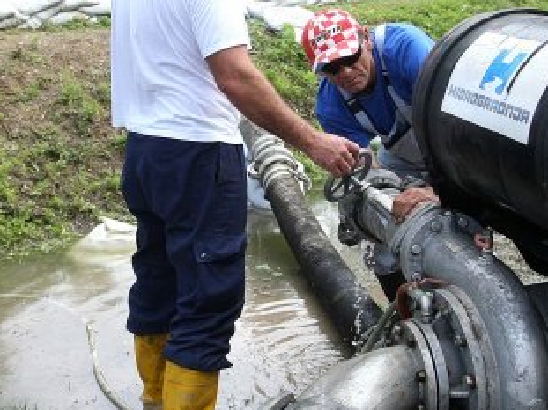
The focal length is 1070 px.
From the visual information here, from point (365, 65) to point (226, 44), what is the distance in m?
0.81

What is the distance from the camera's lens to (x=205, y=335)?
131 inches

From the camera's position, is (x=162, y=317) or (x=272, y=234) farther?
(x=272, y=234)

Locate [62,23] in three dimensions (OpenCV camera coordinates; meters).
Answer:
(-1.50, -1.29, 7.64)

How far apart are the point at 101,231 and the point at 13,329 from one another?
1186mm

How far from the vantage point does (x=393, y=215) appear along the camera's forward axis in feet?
10.8

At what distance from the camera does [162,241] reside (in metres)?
3.55

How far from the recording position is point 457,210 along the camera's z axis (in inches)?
126

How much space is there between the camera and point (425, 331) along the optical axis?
268 centimetres

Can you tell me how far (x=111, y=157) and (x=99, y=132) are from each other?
187mm

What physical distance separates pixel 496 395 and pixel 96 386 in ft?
6.50

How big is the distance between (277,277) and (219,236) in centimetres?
203

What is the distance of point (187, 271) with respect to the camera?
3317 millimetres

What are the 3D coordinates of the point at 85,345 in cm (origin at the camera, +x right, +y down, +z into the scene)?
(-78, 58, 443)

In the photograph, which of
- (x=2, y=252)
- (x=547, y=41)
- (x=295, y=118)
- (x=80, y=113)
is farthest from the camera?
(x=80, y=113)

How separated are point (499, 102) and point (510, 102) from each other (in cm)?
5

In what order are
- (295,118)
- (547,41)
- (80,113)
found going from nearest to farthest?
(547,41) → (295,118) → (80,113)

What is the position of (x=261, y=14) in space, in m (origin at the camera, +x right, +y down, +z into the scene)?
(-0.09, -1.43, 8.05)

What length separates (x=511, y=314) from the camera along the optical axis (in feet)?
8.42

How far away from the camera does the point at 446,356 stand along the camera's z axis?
2.62 meters

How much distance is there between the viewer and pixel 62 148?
6.16 meters

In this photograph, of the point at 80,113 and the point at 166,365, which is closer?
the point at 166,365

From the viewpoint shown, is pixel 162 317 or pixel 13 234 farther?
pixel 13 234
